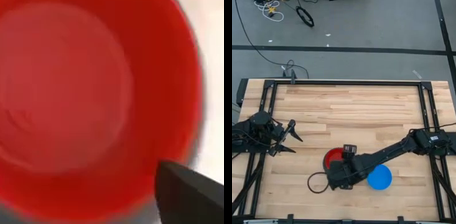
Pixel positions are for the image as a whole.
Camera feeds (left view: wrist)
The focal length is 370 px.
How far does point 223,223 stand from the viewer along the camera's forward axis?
3.06 inches

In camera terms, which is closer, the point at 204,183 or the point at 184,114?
the point at 204,183

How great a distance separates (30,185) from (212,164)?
0.15 m

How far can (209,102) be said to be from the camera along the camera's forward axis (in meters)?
0.27

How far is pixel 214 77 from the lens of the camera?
0.27 metres

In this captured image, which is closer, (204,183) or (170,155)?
(204,183)

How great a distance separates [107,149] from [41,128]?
34 mm

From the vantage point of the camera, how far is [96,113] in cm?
18.5

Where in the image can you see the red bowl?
[68,85]

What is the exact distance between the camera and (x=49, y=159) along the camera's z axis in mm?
177

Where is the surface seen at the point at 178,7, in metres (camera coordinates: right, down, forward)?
(0.028, -0.045, 0.167)

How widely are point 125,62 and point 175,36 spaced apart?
2.7 centimetres

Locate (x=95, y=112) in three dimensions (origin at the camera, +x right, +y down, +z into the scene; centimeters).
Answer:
(-0.9, 0.0, 18.5)

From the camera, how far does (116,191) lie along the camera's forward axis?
0.557 feet

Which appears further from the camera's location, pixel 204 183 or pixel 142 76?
pixel 142 76

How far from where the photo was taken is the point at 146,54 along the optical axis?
0.18 m

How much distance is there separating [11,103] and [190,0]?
0.15 metres

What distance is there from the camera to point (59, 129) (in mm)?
179
